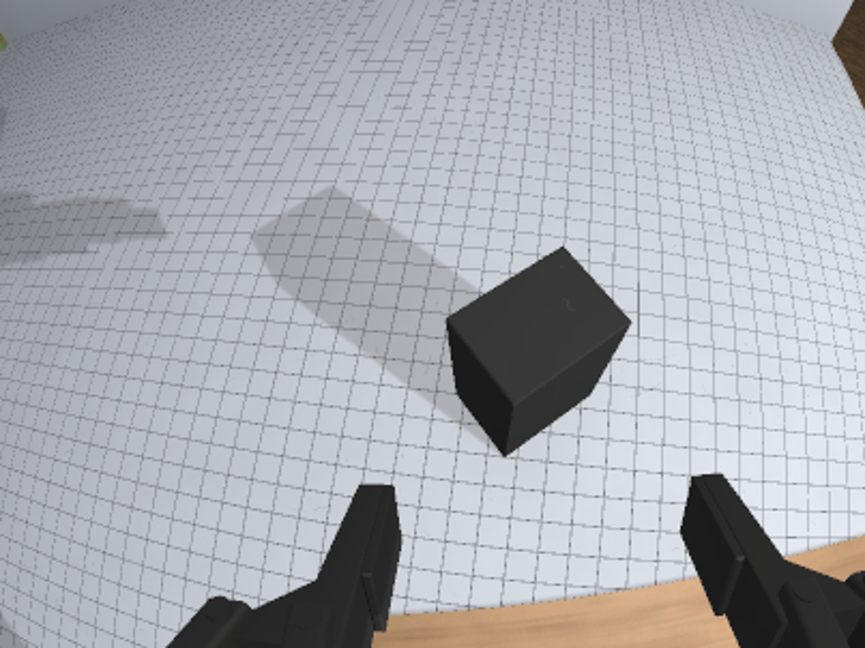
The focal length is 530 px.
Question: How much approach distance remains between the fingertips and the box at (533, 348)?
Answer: Around 10.8 centimetres forward.

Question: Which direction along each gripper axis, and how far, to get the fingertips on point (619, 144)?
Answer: The move is 8.8 centimetres to the right, 7.9 centimetres up and 32.9 centimetres forward.

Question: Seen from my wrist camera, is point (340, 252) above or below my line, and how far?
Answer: Shift 0.9 centimetres up to line up.

